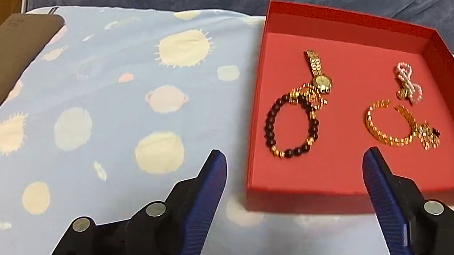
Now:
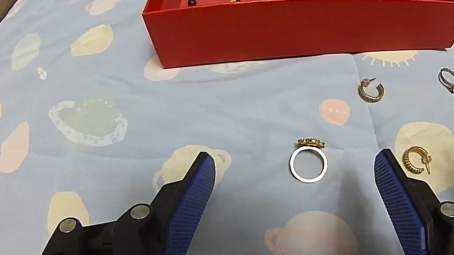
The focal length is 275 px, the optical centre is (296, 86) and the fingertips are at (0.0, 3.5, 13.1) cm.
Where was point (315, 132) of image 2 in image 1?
out of view
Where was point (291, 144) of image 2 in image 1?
out of view
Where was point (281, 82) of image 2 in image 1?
[351, 239]
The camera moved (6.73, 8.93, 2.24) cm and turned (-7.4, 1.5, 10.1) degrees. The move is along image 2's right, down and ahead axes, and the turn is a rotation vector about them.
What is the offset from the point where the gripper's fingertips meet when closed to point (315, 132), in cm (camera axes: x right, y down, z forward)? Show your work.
Match in image 1: out of view, so can't triangulate
Depth ≈ 16.1 cm
Right of the camera = (x - centre x) * depth / focal length = (315 - 296) * 16.1 / 275 = 1.1 cm
Down from the camera = (y - centre y) * depth / focal length = (132 - 86) * 16.1 / 275 = 2.7 cm
Offset = (right, down, depth) - fingertips = (1.1, 2.7, 16.1) - (0.0, 3.5, 13.1) = (1.1, -0.8, 3.0) cm
If I closed now, would that point be between the fingertips? no
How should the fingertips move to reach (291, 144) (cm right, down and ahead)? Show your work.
Match in image 1: out of view, so can't triangulate
Depth ≈ 15.5 cm
Right of the camera = (x - centre x) * depth / focal length = (291 - 296) * 15.5 / 275 = -0.3 cm
Down from the camera = (y - centre y) * depth / focal length = (144 - 86) * 15.5 / 275 = 3.3 cm
Offset = (right, down, depth) - fingertips = (-0.3, 3.3, 15.5) - (0.0, 3.5, 13.1) = (-0.3, -0.2, 2.4) cm
If I closed now, would that point be between the fingertips? no
